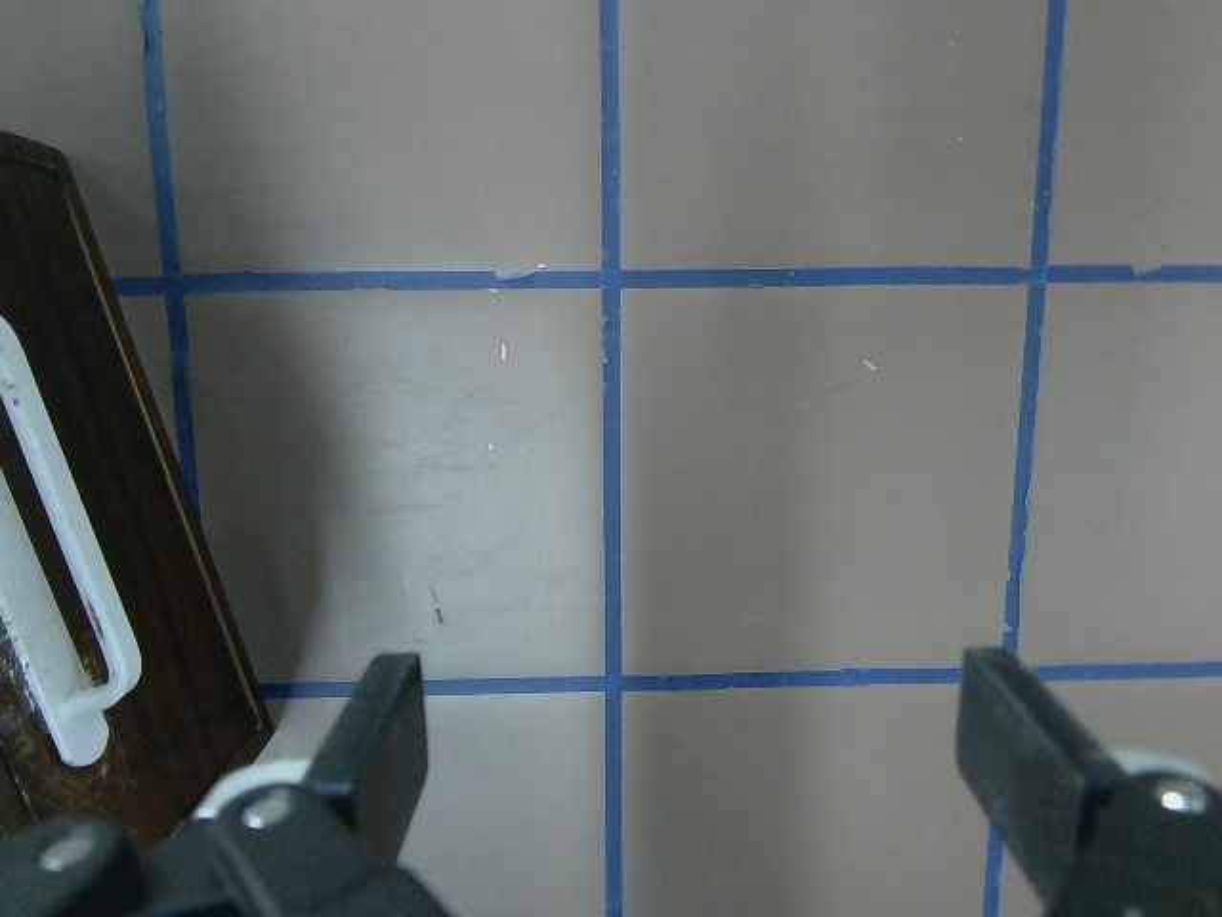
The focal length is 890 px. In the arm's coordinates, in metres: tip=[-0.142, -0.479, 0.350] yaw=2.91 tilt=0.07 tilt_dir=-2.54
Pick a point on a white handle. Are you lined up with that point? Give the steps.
White handle: pixel (69, 702)
Where the gripper would land: (631, 431)
Offset right in the image ≈ -0.228 m
Offset up in the image ≈ -0.084 m
Image right, in the arm's axes = (cos(yaw), sin(yaw)) = (cos(2.91), sin(2.91)) = (-0.973, 0.230)
Image up, in the arm's axes = (-sin(yaw), cos(yaw)) = (-0.230, -0.973)
Move = offset right * image right + offset up * image up = -0.228 * (-0.973, 0.230) + (-0.084) * (-0.230, -0.973) = (0.241, 0.029) m
New position = tip + move = (-0.142, -0.479) + (0.241, 0.029) = (0.099, -0.450) m
Distance to move = sqrt(0.241^2 + 0.029^2) = 0.243 m
Lined up (within 0.02 m)? 0.243 >= 0.02, so no
